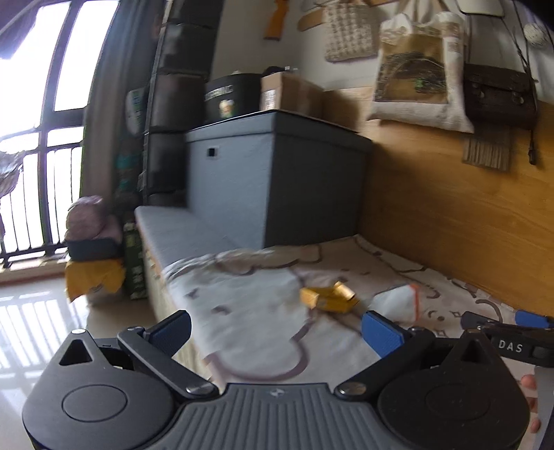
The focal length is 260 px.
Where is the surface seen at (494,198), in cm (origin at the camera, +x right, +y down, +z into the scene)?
(52.9, -13.2, 44.8)

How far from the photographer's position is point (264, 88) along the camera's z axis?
787mm

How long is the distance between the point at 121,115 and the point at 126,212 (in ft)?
2.111

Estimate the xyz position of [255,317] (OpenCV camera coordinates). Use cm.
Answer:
(-3.4, 10.1, 39.7)

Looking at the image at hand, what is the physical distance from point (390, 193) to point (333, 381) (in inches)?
23.57

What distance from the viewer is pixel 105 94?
44.54 inches

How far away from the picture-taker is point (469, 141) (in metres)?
0.452

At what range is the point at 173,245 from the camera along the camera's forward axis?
2.219 feet

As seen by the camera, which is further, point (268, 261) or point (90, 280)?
point (90, 280)

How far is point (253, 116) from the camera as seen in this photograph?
0.567 m

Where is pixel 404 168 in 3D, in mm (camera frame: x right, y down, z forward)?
(368, -244, 649)

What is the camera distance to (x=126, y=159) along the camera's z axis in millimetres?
1343

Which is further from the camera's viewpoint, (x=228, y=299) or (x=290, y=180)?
(x=290, y=180)

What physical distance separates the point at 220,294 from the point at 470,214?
61.5cm

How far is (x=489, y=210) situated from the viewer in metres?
0.467

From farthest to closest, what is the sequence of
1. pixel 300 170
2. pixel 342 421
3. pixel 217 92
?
pixel 217 92 > pixel 300 170 > pixel 342 421

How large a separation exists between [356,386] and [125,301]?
4.983ft

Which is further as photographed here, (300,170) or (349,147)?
(349,147)

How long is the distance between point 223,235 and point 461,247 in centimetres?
69.7

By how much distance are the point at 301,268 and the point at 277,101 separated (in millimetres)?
566

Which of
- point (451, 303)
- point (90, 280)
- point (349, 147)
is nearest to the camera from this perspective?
point (451, 303)

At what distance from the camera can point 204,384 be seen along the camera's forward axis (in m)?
0.063

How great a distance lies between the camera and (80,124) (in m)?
1.188
